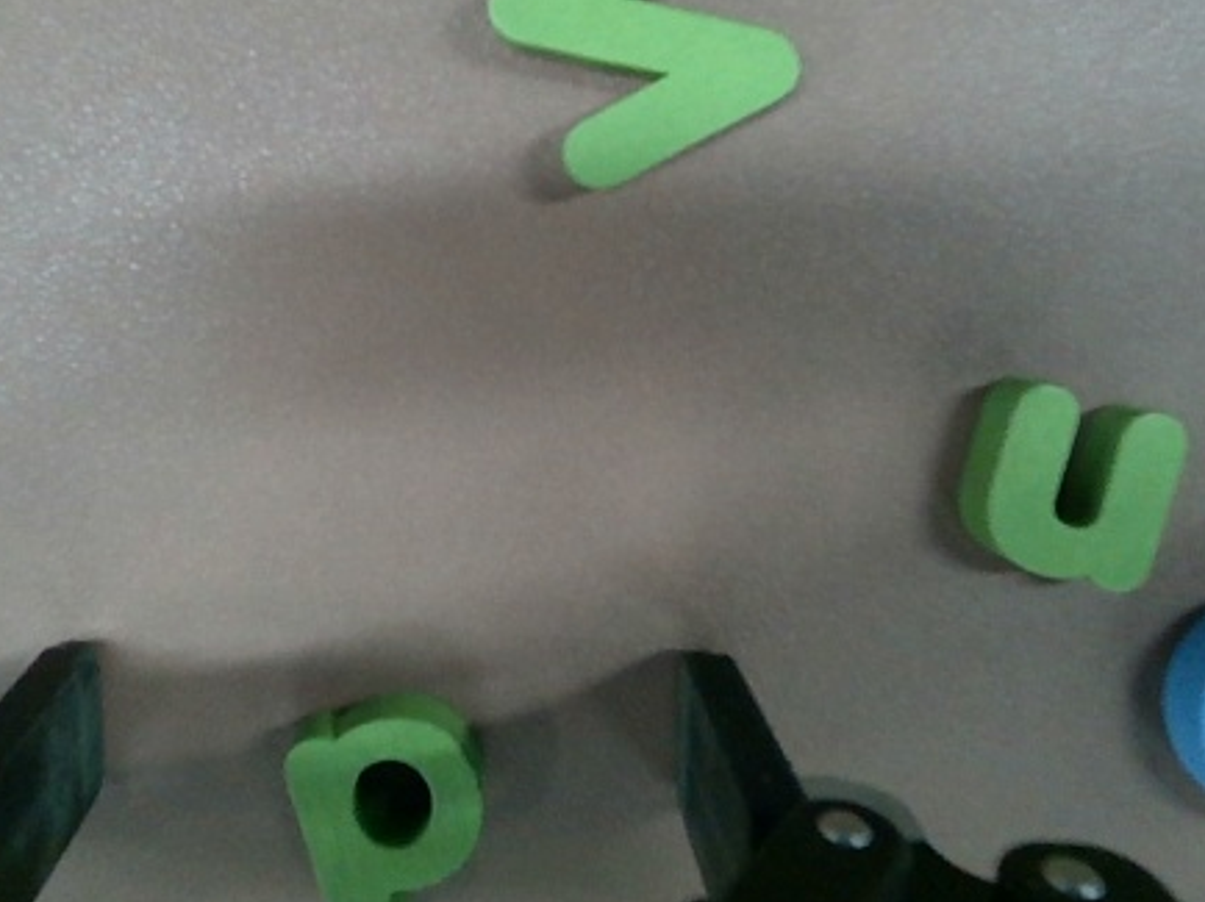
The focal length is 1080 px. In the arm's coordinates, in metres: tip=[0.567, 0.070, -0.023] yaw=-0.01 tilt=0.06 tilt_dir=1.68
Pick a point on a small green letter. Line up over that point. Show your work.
Small green letter: at (384, 772)
Spot straight below the gripper: (391, 712)
Error right in the image ≈ 0.001 m
Error up in the image ≈ -0.002 m
Image right, in the arm's axes = (cos(yaw), sin(yaw)) = (cos(-0.01), sin(-0.01)) = (1.000, -0.010)
Image up, in the arm's axes = (-sin(yaw), cos(yaw)) = (0.010, 1.000)
Move = error right × image right + error up × image up = 0.001 × (1.000, -0.010) + (-0.002) × (0.010, 1.000) = (0.001, -0.002) m
Goal = tip + move = (0.567, 0.070) + (0.001, -0.002) = (0.568, 0.068) m
Length of the move = √(0.001² + (-0.002)²) = 0.002 m
Lined up before moving (within 0.02 m)? 0.002 < 0.02, so yes
